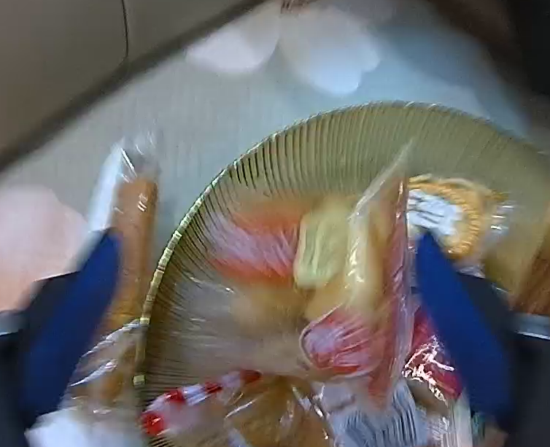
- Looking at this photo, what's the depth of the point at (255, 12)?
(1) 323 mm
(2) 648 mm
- (1)
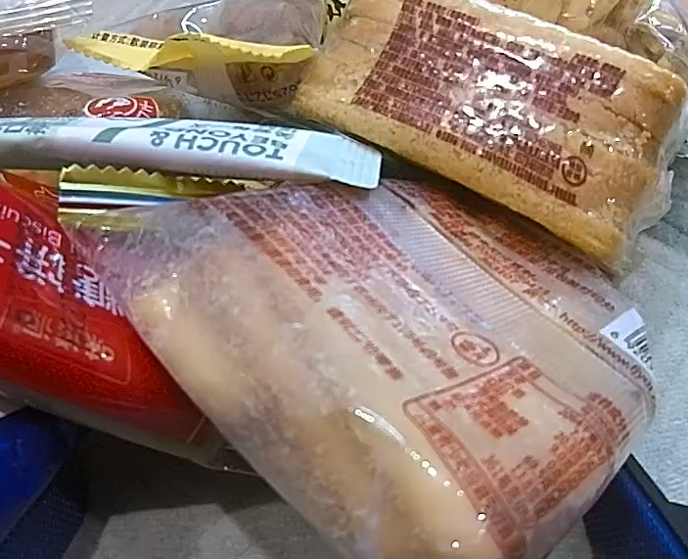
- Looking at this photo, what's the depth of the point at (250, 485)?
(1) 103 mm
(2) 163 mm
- (1)
